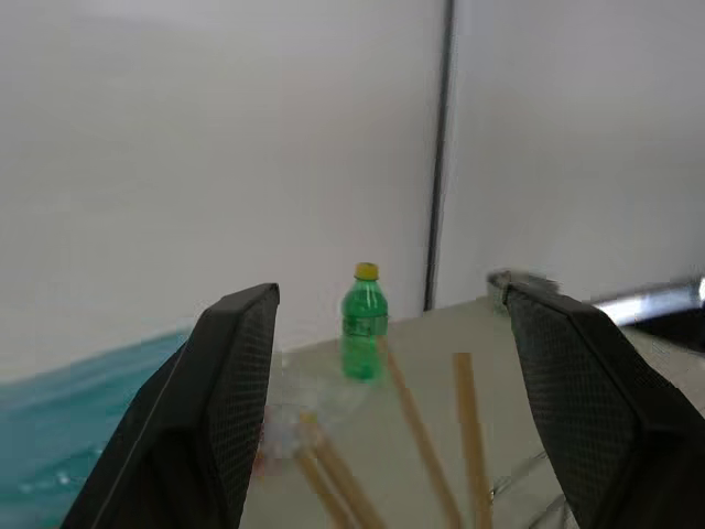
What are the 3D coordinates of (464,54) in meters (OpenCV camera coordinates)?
(0.227, -0.428, 0.870)

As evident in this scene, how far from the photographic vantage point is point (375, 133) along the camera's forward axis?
2.824 feet

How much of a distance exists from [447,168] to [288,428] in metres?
0.725

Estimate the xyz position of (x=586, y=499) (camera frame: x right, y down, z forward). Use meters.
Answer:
(0.039, 0.038, 0.071)

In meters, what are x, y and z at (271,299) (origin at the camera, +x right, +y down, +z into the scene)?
(-0.018, 0.007, 0.099)

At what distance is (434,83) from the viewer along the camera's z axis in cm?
88.6

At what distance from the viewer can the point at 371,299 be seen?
22.74 inches

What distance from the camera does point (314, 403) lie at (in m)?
0.495

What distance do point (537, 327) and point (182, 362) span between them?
6.8 cm

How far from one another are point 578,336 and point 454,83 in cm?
91.7

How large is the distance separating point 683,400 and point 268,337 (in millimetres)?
74

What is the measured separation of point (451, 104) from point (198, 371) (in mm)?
932

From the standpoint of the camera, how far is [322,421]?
0.495m

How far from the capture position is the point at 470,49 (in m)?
0.871

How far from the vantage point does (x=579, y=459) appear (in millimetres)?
73

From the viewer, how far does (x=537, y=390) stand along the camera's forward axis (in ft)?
0.294

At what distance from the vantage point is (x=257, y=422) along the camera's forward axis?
0.083 meters
